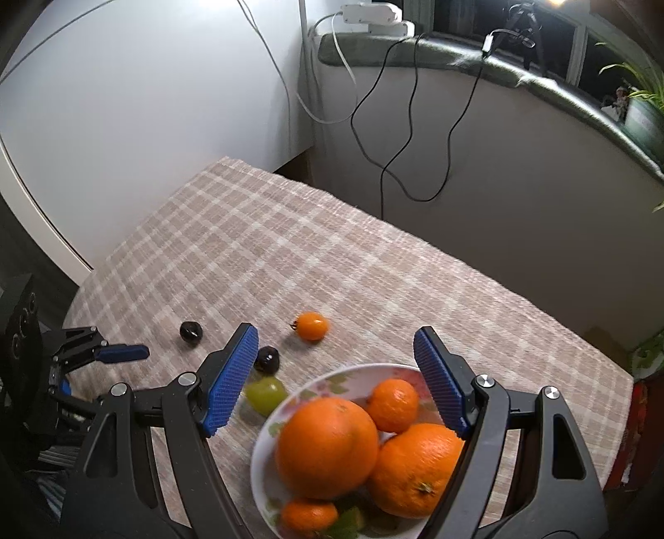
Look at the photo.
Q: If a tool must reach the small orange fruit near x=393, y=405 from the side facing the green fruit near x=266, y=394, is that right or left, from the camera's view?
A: left
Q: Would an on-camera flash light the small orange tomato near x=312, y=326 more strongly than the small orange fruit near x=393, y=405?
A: no
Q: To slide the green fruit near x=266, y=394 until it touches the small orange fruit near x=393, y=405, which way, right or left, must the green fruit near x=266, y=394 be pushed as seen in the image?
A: right
